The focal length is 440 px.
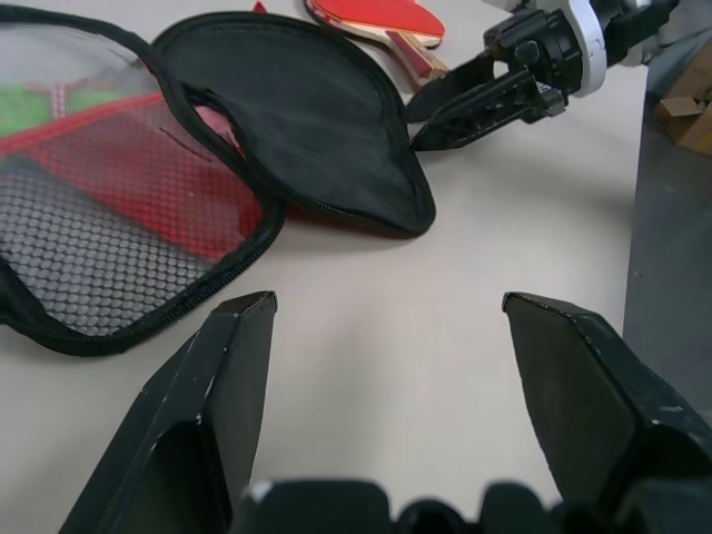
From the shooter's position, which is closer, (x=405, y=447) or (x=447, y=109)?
(x=405, y=447)

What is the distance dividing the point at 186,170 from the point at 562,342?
18.0 centimetres

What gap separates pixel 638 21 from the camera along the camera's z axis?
0.233 m

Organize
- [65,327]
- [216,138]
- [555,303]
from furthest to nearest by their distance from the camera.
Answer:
1. [216,138]
2. [65,327]
3. [555,303]

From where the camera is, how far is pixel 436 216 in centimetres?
25.1

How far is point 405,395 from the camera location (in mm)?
171

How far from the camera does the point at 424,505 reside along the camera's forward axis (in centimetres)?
5.8

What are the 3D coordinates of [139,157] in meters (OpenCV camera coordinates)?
(-0.098, -0.051, 0.198)

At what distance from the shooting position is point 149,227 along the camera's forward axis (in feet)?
0.599

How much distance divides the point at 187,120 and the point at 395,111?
0.465 ft

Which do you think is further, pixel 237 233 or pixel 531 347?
pixel 237 233

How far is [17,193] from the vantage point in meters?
0.168

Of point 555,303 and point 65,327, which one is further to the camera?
point 65,327

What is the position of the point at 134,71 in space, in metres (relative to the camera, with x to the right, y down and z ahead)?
(-0.118, -0.105, 0.230)

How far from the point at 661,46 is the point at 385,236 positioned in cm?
19.4

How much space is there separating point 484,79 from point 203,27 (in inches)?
7.44

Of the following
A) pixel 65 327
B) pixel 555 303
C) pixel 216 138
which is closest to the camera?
pixel 555 303

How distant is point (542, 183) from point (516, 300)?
232mm

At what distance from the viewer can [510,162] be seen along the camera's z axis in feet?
1.016

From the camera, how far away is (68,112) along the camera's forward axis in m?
0.198

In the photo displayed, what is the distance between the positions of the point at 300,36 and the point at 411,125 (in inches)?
4.26

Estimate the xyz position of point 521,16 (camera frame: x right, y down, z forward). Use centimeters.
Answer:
(9.6, -14.7, 25.2)

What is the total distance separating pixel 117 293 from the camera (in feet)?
0.534
